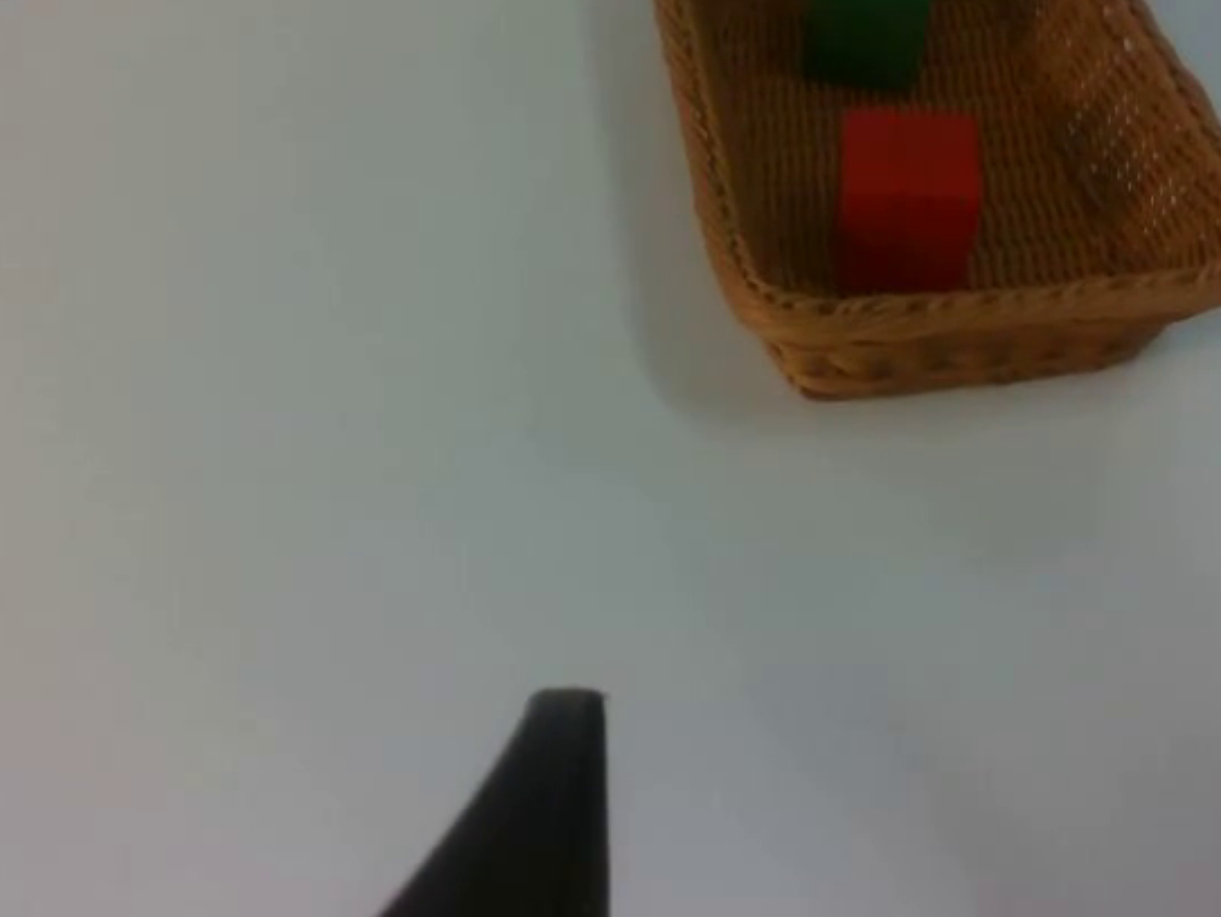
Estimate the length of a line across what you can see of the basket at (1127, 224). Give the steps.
Actual size ≈ 19.7 cm
Edge pixels: (689, 163), (1176, 60)
Size in the image = √((1176 − 689)² + (163 − 60)²) = 498 px
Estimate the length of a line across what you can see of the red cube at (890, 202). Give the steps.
Actual size ≈ 4.9 cm
Edge pixels: (840, 199), (977, 208)
Size in the image = √((977 − 840)² + (208 − 199)²) = 137 px
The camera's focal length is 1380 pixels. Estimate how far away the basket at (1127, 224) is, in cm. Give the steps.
Depth = focal length × actual size / size in the image = 1380 × 19.7 / 498 = 54.6 cm
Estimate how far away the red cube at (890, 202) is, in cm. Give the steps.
Depth = focal length × actual size / size in the image = 1380 × 4.9 / 137 = 49.4 cm
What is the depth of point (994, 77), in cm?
61.9
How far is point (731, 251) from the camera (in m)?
0.47
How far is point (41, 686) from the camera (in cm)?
43.7
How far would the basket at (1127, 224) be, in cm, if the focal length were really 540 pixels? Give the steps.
Depth = focal length × actual size / size in the image = 540 × 19.7 / 498 = 21.4 cm
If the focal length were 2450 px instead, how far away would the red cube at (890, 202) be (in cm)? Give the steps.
Depth = focal length × actual size / size in the image = 2450 × 4.9 / 137 = 87.6 cm
